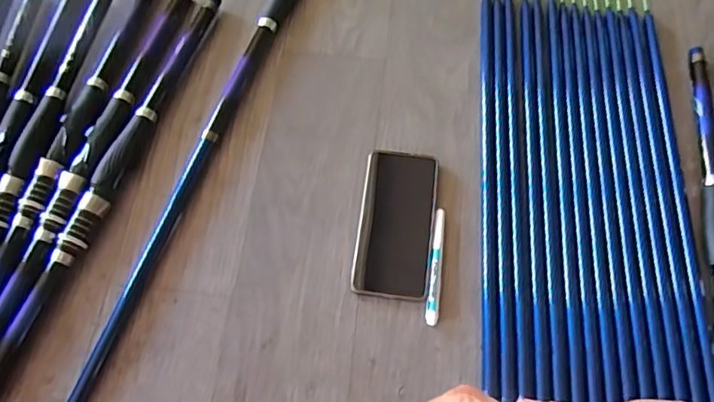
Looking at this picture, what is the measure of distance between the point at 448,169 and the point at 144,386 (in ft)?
1.23

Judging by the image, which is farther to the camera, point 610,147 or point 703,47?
point 703,47

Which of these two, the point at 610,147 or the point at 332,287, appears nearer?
the point at 332,287

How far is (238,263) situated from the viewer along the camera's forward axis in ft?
1.94

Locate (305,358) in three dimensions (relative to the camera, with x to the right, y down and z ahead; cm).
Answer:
(-4.9, 14.9, 54.7)

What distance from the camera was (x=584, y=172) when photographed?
62.7 centimetres

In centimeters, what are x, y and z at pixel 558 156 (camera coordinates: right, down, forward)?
(22.1, -4.9, 63.7)

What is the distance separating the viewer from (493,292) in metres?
0.57

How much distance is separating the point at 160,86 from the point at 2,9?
23.0 cm

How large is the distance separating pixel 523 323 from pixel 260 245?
271 mm

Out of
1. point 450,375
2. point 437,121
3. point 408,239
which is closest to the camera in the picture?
point 450,375

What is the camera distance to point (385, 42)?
0.71 meters

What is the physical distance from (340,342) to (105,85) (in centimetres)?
39.5

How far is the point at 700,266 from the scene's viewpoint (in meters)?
0.58

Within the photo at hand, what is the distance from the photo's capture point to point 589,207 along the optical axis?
609 millimetres

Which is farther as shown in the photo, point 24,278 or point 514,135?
point 514,135

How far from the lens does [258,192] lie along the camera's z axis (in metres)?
0.63

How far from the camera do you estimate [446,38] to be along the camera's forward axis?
28.11 inches

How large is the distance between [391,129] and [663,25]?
38.2cm

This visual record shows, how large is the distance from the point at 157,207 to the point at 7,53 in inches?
10.63

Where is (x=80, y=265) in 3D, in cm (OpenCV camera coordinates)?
(-27.5, 6.4, 57.9)

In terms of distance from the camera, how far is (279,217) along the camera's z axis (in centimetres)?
61.2

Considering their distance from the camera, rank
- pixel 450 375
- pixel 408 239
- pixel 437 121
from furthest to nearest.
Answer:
1. pixel 437 121
2. pixel 408 239
3. pixel 450 375
